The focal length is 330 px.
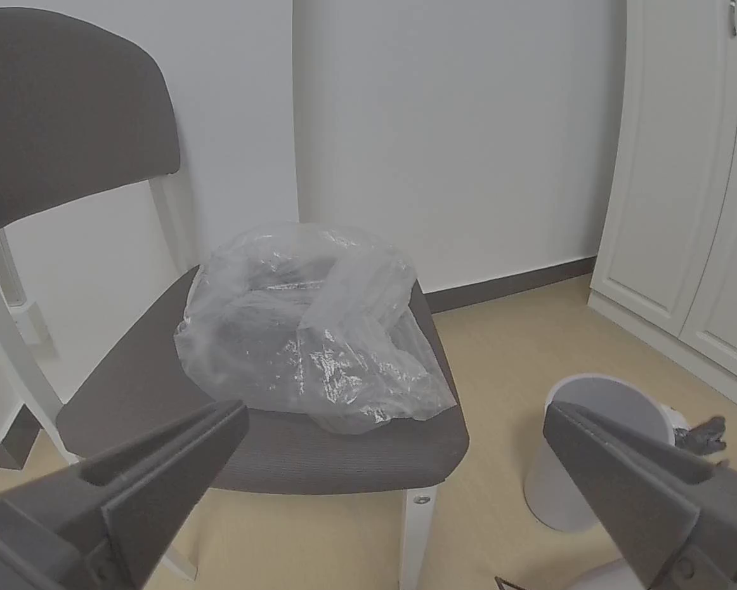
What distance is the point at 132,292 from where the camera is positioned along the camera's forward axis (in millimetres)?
527

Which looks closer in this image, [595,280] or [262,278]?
[262,278]

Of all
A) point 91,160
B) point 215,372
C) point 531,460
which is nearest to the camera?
point 215,372

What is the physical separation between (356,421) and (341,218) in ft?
2.52

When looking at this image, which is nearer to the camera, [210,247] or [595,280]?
[210,247]

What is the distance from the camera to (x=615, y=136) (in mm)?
1068

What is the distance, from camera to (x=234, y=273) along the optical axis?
1.223ft

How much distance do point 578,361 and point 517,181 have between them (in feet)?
2.10

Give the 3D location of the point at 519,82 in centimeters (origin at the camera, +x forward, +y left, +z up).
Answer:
(85.2, -48.8, 67.7)

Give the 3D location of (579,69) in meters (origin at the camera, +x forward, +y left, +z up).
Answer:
(0.877, -0.774, 0.806)

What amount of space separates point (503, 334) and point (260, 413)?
97.8cm

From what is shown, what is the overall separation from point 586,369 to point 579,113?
3.040ft

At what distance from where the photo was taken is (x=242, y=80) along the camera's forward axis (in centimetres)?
45.6

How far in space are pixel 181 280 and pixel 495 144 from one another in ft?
3.15

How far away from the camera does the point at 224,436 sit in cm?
8.8

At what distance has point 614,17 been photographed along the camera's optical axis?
2.609 ft

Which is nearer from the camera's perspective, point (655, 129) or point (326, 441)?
point (326, 441)

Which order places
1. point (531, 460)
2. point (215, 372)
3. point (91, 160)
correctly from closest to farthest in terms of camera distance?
point (215, 372) → point (91, 160) → point (531, 460)

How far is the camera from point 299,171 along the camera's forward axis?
814 mm

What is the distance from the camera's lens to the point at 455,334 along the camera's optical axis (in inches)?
42.59

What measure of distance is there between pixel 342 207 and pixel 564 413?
875 mm

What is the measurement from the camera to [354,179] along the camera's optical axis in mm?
872

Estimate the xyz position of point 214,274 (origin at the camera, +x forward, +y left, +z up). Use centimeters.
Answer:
(35.2, 17.3, 2.0)
